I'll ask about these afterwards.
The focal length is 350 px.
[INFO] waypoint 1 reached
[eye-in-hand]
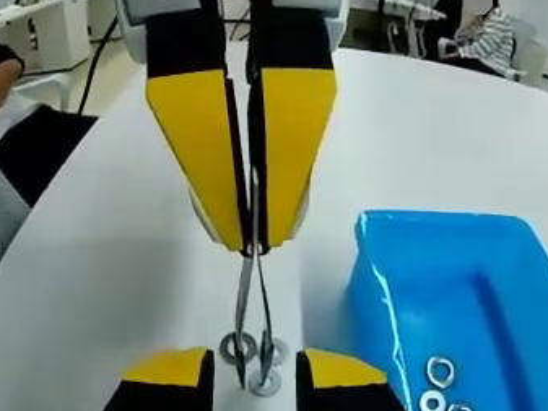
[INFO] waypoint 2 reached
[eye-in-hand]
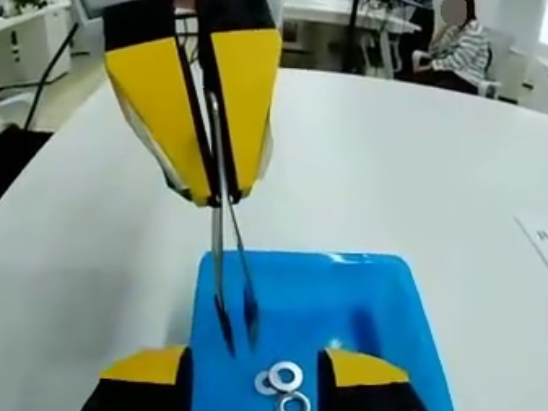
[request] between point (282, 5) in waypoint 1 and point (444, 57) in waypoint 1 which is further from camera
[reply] point (444, 57) in waypoint 1
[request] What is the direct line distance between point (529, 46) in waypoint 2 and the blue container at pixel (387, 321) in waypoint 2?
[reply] 468.8 centimeters
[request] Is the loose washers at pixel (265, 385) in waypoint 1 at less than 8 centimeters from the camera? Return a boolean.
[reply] false
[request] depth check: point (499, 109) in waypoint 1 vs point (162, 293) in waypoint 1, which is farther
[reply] point (499, 109) in waypoint 1
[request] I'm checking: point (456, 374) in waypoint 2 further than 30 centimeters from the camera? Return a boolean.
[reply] false
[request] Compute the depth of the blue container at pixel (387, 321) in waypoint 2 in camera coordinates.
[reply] 19.7 centimeters
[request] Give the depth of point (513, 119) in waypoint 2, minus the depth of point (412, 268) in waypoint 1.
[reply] 42.3 centimeters
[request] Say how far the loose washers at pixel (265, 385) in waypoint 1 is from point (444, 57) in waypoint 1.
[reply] 228.7 centimeters
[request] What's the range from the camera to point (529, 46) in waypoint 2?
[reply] 304.6 centimeters
